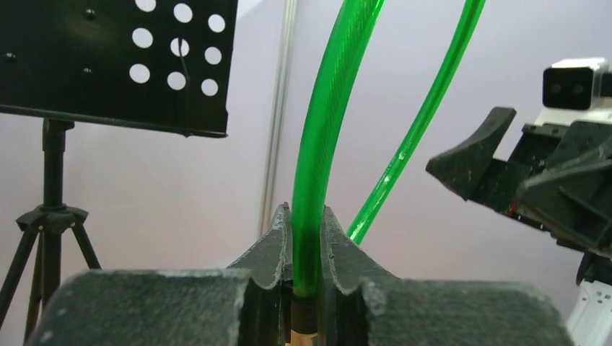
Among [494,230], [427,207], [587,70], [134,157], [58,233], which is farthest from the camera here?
[427,207]

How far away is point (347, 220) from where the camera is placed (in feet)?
3.007

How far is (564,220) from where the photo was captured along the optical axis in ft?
0.721

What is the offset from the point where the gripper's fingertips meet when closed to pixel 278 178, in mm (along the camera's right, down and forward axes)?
(-110, -10, 892)

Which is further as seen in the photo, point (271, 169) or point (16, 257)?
point (271, 169)

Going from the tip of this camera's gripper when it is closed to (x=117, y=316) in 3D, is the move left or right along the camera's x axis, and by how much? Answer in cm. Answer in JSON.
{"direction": "left", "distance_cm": 1.9}

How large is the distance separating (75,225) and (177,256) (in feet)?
1.414

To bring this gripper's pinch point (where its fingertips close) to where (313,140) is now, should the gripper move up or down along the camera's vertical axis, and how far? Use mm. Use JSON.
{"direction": "up", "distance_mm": 29}

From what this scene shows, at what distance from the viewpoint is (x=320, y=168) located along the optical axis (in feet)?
0.338

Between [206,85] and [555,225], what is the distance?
408mm

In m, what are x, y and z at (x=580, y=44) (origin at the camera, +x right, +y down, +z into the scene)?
(0.535, -0.263, 0.615)

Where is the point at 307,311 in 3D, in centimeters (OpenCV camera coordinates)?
(-0.1, 4.9, 11.2)

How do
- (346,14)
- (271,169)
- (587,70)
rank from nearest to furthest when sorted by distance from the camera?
(346,14)
(587,70)
(271,169)

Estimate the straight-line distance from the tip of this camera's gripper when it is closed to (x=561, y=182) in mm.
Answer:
183

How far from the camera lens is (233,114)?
0.870 meters

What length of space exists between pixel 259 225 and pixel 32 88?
78.0 cm

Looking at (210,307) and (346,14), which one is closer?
(210,307)

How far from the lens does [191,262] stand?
839 millimetres

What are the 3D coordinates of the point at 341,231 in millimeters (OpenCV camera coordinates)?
(11, 20, 114)

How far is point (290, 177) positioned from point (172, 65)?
2.116 ft

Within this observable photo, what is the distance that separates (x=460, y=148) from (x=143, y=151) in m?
0.636

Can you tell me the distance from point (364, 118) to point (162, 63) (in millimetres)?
588

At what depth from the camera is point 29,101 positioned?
1.086 feet

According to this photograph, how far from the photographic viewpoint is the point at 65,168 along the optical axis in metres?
0.559

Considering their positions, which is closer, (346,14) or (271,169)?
(346,14)

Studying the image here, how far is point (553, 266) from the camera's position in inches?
26.05

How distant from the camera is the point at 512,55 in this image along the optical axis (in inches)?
26.61
